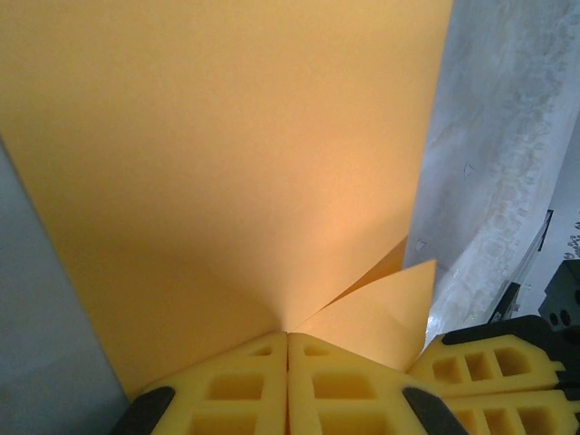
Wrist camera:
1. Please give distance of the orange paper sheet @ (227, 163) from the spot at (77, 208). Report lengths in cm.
2.6
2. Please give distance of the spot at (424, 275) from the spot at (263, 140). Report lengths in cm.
9.4
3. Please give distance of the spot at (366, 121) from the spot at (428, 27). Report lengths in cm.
3.8
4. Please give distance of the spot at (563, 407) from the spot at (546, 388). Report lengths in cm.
0.7
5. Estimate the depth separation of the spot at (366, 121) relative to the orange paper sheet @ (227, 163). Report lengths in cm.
2.9
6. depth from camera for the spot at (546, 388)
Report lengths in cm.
12.2
